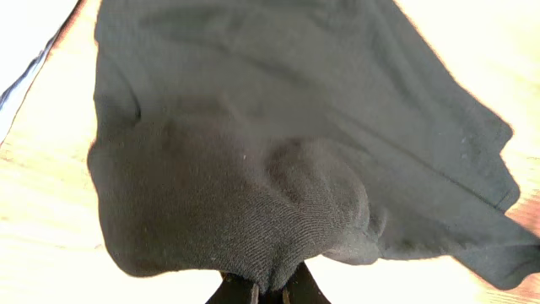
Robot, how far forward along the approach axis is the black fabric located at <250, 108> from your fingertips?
roughly 21 cm
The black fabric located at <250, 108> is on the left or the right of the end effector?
left
